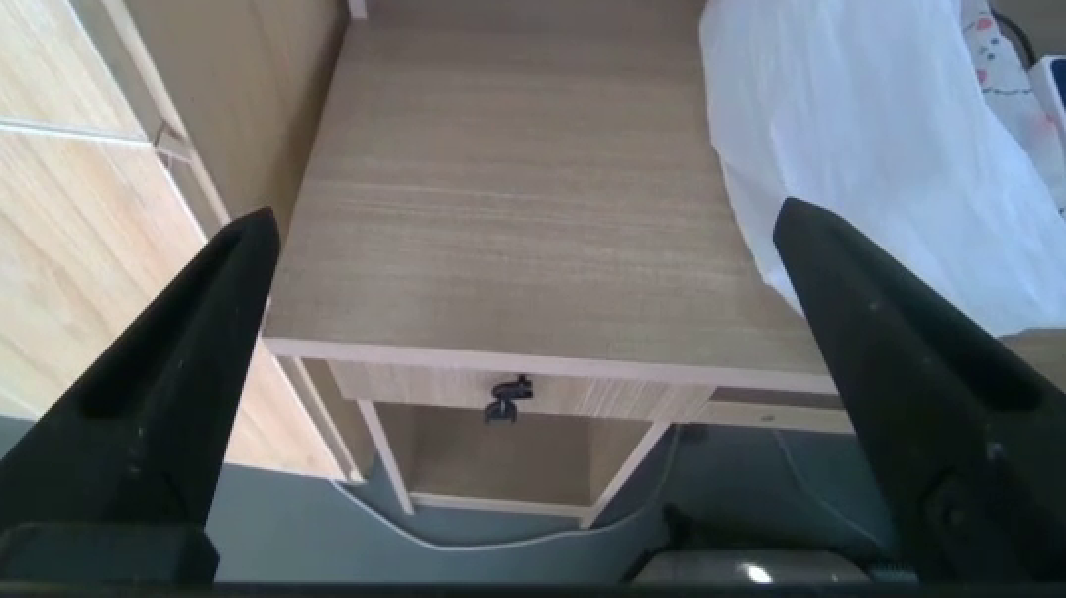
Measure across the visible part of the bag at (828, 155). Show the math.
Physical size ≈ 15.6 cm
Edge pixels: (729, 192), (984, 98)
Size in pixels = √((984 − 729)² + (192 − 98)²) = 272 px
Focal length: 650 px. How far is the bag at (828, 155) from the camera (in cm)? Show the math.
Depth = focal length × physical size / size in pixels = 650 × 15.6 / 272 = 37.3 cm
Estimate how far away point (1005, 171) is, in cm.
31.3
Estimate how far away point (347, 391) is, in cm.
51.5
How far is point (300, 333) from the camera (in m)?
0.41
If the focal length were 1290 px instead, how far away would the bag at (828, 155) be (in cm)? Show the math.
Depth = focal length × physical size / size in pixels = 1290 × 15.6 / 272 = 74.0 cm
